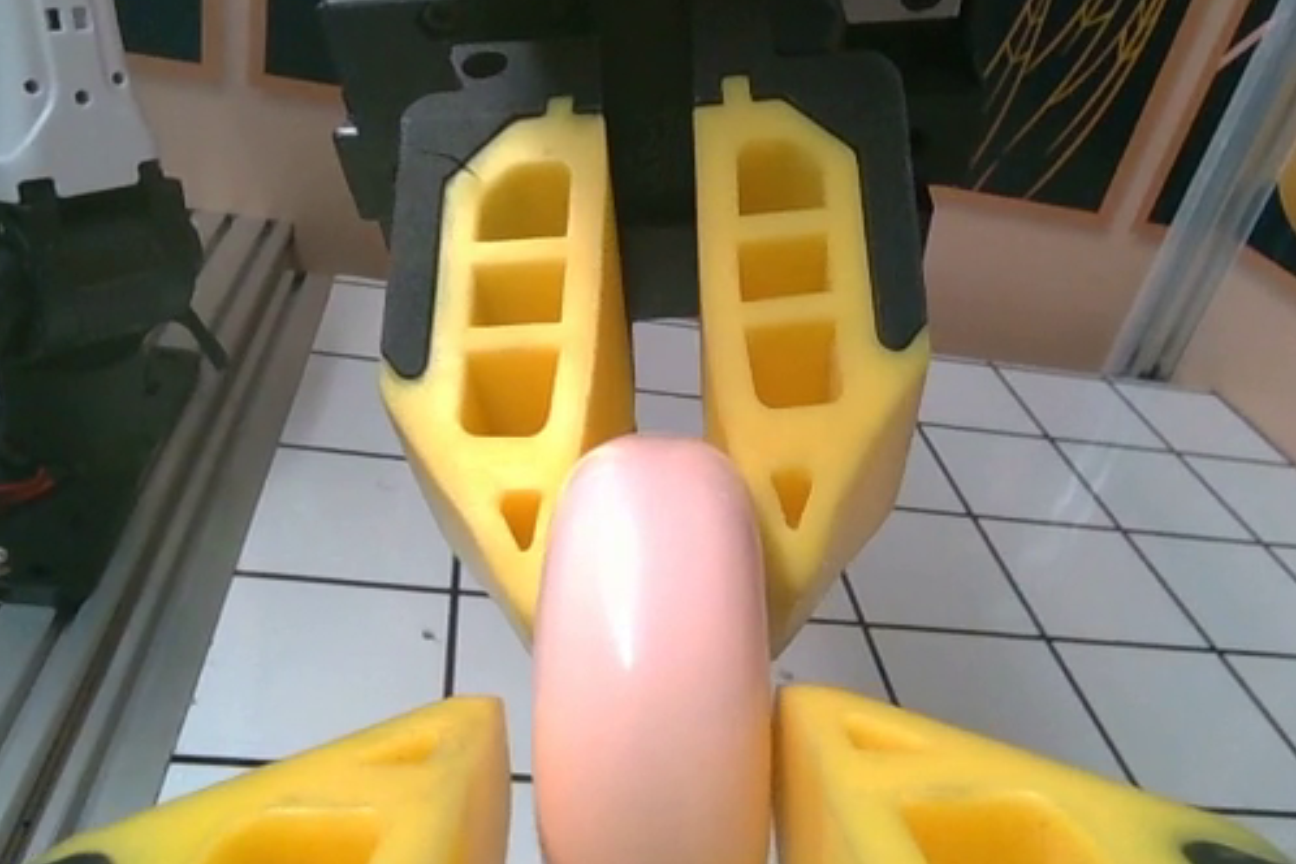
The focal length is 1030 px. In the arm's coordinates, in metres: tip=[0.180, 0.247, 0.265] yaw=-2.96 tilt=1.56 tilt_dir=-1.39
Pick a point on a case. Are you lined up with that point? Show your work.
Case: at (657, 722)
Where the gripper would land if it went straight down: (636, 744)
Gap right in the picture ≈ -0.001 m
Gap up in the picture ≈ -0.009 m, after correcting for the viewing angle (in raw pixels, the point is above the landing spot)
Picture right, in the arm's axes = (cos(yaw), sin(yaw)) = (cos(-2.96), sin(-2.96)) = (-0.984, -0.181)
Picture up, in the arm's axes = (-sin(yaw), cos(yaw)) = (0.181, -0.984)
Move = gap right · picture right + gap up · picture up = -0.001 · (-0.984, -0.181) + (-0.009) · (0.181, -0.984) = (-0.001, 0.009) m
Goal = tip + move = (0.180, 0.247) + (-0.001, 0.009) = (0.179, 0.256) m
Length of the move = √((-0.001)² + 0.009²) = 0.009 m
Lined up (within 0.02 m)? 0.009 < 0.02, so yes
